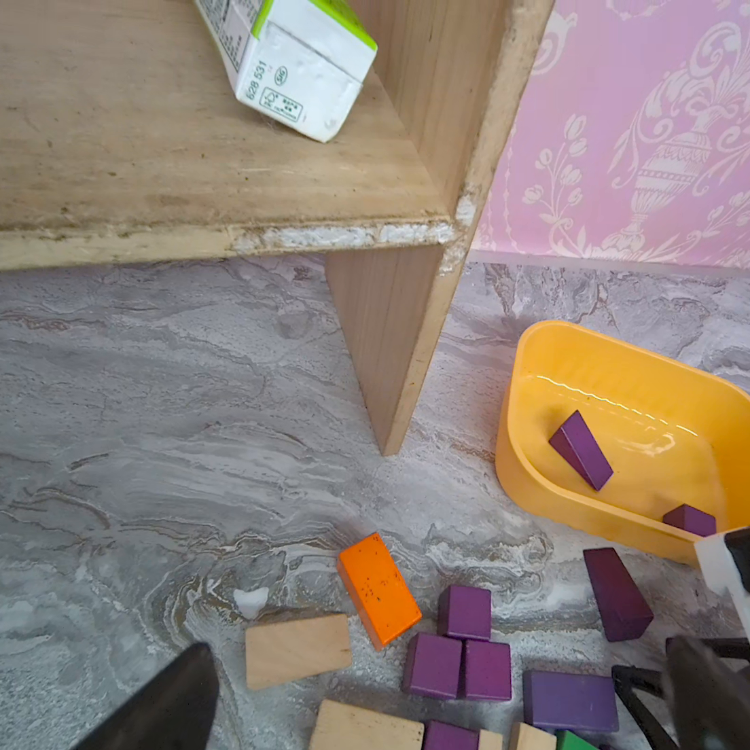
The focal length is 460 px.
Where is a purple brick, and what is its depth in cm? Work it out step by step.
Position in the image: (573, 439)
Endpoints: (562, 425), (610, 476)
Apparent size = √((610 - 562)² + (476 - 425)²) = 70 px
Actual size ≈ 6.3 cm
Distance = focal length × actual size / apparent size = 460 × 6.3 / 70 = 41.4 cm
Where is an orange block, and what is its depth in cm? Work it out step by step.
Position in the image: (369, 573)
Endpoints: (355, 603), (402, 578)
Apparent size = √((402 - 355)² + (603 - 578)²) = 53 px
Actual size ≈ 3.2 cm
Distance = focal length × actual size / apparent size = 460 × 3.2 / 53 = 27.8 cm
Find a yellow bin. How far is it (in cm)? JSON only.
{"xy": [686, 437], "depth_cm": 46.0}
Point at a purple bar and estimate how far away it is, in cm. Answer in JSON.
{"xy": [568, 700], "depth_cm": 29.8}
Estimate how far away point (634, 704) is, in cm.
29.7
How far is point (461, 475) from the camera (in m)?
0.38
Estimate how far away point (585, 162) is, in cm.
49.8
